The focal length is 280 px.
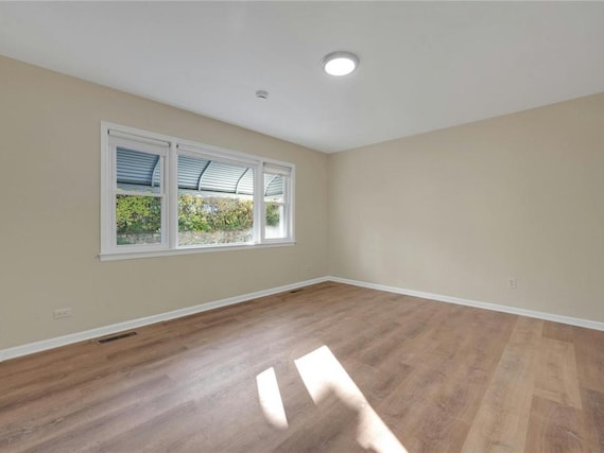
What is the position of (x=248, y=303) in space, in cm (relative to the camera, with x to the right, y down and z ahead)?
(-77, 113, 405)

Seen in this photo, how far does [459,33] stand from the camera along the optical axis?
2.10 m

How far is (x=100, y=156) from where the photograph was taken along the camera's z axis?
115 inches

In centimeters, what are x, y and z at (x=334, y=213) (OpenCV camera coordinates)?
(67, -25, 561)

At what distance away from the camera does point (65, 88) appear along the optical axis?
8.97ft

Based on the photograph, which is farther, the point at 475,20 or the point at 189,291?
the point at 189,291

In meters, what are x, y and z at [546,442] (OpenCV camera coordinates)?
(1.33, 1.18, 1.49)

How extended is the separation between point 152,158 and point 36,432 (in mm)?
2709

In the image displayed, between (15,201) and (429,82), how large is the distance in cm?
405

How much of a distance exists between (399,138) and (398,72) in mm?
2122

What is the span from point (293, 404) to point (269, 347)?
2.90 feet

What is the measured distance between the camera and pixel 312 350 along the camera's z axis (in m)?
2.60

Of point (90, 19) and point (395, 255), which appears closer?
point (90, 19)

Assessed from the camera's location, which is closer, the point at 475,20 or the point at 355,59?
the point at 475,20

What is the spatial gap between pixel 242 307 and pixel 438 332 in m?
2.49

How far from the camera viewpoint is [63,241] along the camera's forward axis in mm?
2717

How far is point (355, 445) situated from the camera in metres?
1.49

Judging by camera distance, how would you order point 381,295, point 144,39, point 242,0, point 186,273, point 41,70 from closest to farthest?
point 242,0
point 144,39
point 41,70
point 186,273
point 381,295

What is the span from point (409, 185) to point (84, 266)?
4.46 m

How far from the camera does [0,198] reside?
2.42 m

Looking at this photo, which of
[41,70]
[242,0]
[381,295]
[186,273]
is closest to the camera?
[242,0]

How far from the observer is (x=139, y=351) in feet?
8.45

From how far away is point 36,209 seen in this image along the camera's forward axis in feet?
8.48
